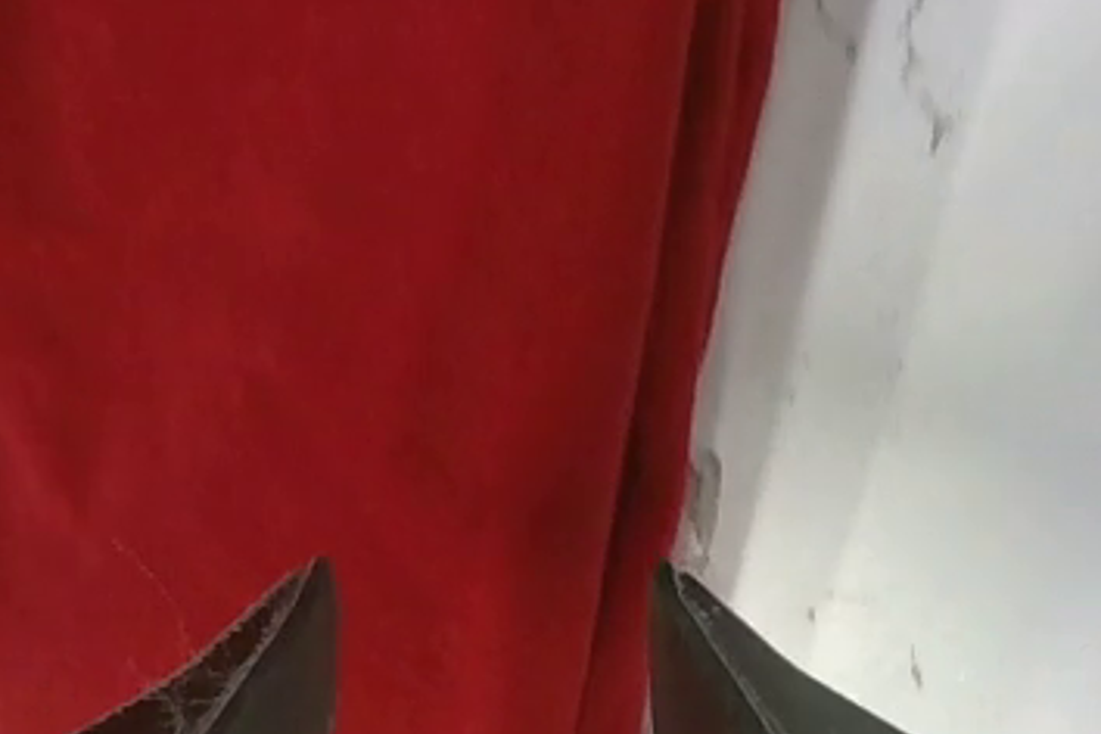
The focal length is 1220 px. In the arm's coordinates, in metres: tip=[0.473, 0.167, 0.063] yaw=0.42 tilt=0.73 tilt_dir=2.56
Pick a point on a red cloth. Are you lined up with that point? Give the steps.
Red cloth: at (132, 150)
Going straight down, the gripper lands at: (561, 544)
Gap right in the image ≈ -0.068 m
Gap up in the image ≈ 0.053 m
Image right, in the arm's axes = (cos(yaw), sin(yaw)) = (cos(0.42), sin(0.42)) = (0.913, 0.408)
Image up, in the arm's axes = (-sin(yaw), cos(yaw)) = (-0.408, 0.913)
Move = gap right * image right + gap up * image up = -0.068 * (0.913, 0.408) + 0.053 * (-0.408, 0.913) = (-0.084, 0.021) m
Goal = tip + move = (0.473, 0.167) + (-0.084, 0.021) = (0.389, 0.188) m
Length of the move = sqrt((-0.084)^2 + 0.021^2) = 0.087 m
Lined up (within 0.02 m)? 0.087 >= 0.02, so no
